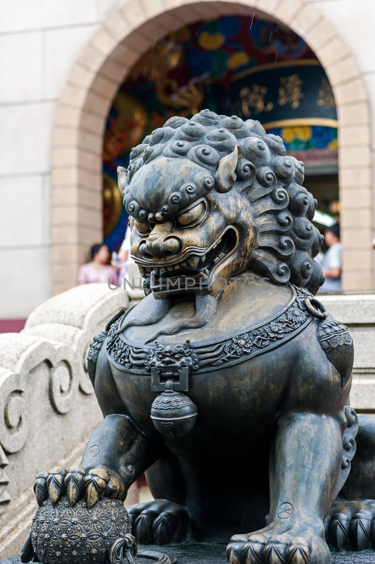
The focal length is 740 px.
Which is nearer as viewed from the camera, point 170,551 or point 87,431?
point 170,551

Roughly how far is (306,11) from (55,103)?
354 cm

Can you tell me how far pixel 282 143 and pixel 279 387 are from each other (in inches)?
28.9

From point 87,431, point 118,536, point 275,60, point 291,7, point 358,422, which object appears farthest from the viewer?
point 275,60

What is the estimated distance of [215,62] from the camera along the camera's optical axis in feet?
38.3

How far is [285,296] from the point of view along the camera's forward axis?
1979 millimetres

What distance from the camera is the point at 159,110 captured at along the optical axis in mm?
12180

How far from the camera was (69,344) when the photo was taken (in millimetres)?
3668

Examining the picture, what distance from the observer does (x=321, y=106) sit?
37.1 feet

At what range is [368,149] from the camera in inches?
345

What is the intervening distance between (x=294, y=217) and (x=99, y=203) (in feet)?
28.5

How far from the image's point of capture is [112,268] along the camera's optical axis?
918 cm

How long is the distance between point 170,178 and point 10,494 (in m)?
1.92

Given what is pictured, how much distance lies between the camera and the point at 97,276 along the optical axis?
29.0ft

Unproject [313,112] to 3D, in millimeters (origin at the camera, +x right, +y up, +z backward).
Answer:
(1932, 2594, -11375)

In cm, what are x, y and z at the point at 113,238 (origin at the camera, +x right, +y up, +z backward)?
(-120, 70, -1201)

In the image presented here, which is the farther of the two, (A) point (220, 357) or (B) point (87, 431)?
(B) point (87, 431)

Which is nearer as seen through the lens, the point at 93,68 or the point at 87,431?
the point at 87,431

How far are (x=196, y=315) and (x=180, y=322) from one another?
0.05 meters

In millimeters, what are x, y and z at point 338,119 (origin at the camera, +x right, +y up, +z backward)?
(1847, 1986, -9070)

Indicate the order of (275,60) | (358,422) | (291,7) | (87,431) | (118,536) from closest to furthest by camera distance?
1. (118,536)
2. (358,422)
3. (87,431)
4. (291,7)
5. (275,60)

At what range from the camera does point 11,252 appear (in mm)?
10180

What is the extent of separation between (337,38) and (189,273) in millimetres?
7762
